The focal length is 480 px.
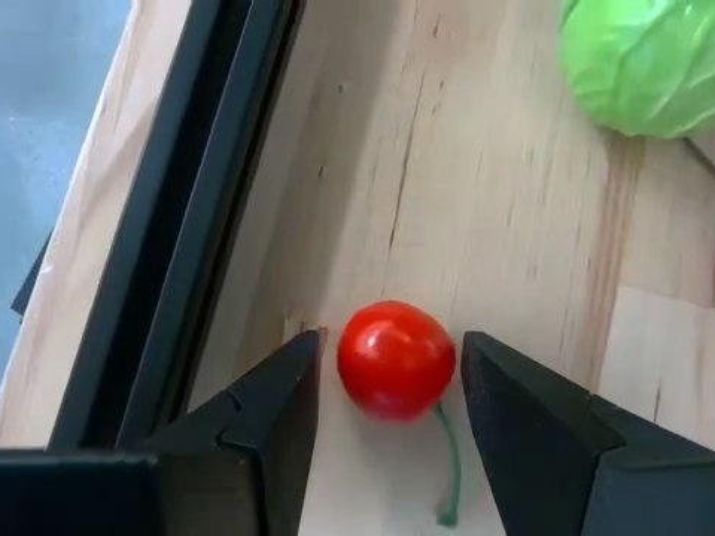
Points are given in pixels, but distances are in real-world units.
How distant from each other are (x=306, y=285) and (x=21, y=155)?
106.6 centimetres

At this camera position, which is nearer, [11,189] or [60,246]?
[60,246]

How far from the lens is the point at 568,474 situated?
64 mm

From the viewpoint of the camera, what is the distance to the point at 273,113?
0.119 meters

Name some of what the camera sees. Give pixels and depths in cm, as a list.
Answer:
- green leafy vegetable (682,60): 9.2 cm
- small red cherry (395,359): 9.5 cm
- black frame rail (175,224): 10.1 cm

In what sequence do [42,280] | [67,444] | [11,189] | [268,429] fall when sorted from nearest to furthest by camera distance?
1. [268,429]
2. [67,444]
3. [42,280]
4. [11,189]

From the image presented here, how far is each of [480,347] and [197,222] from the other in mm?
63

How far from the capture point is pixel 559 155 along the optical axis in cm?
11.8

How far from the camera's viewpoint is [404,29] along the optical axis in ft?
0.399

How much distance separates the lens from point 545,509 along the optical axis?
0.070 m

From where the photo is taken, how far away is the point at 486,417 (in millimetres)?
91

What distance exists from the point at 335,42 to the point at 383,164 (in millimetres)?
34

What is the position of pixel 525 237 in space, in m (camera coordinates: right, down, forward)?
(0.040, -0.007, 0.115)

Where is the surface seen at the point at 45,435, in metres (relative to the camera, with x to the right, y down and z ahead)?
(-0.070, 0.037, 0.106)

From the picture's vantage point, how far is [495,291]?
113 mm

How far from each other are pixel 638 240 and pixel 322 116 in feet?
0.269

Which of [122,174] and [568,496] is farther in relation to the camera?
[122,174]

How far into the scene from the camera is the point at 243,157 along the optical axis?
107mm
